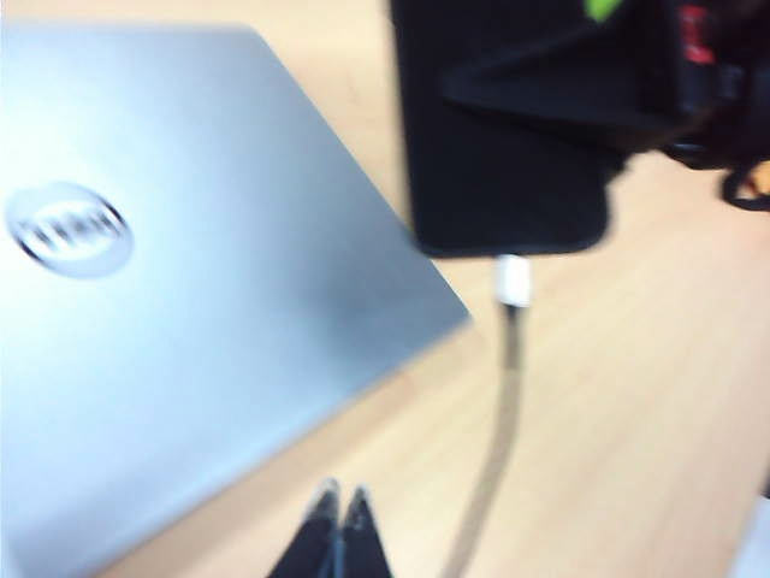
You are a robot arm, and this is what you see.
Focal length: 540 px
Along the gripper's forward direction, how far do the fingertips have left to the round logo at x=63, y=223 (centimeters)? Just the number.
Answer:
13.9
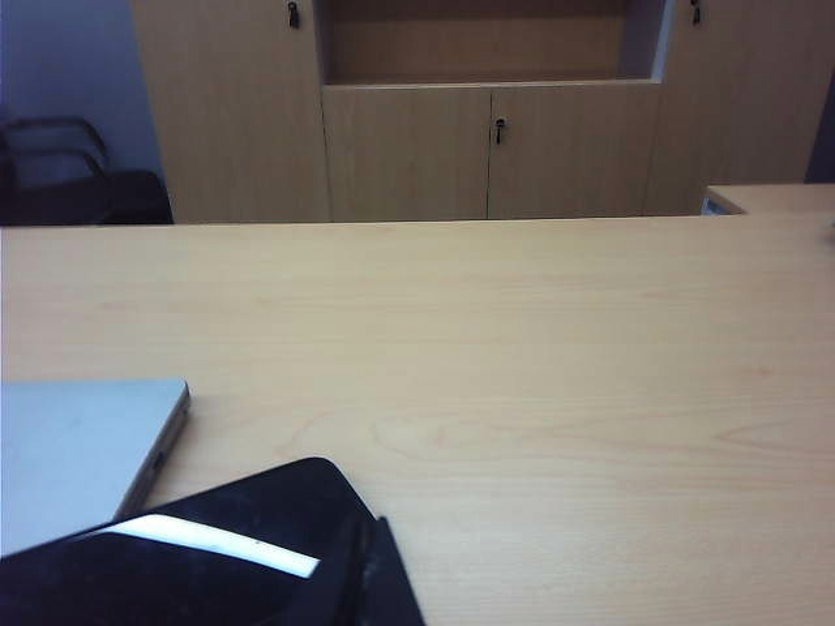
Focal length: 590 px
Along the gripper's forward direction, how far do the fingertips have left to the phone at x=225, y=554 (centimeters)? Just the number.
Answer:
10.6
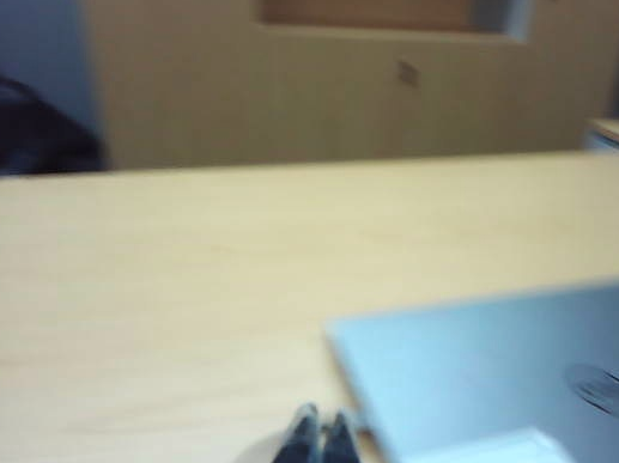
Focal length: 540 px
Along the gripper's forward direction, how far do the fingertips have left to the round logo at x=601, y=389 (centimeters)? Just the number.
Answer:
20.1
